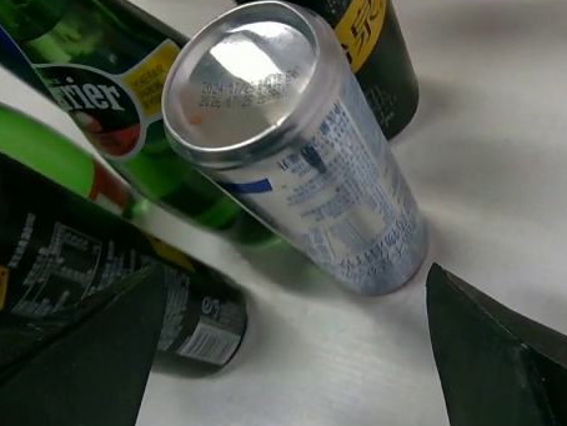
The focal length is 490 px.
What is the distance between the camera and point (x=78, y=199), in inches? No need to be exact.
That's 7 in.
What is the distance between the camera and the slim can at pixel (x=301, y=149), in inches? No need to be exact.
That's 5 in.
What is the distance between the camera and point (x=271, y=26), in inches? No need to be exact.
That's 5 in.
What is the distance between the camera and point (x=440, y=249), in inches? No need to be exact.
That's 9 in.
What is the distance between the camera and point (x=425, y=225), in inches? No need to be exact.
That's 9 in.
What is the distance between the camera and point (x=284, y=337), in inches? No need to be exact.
That's 9 in.
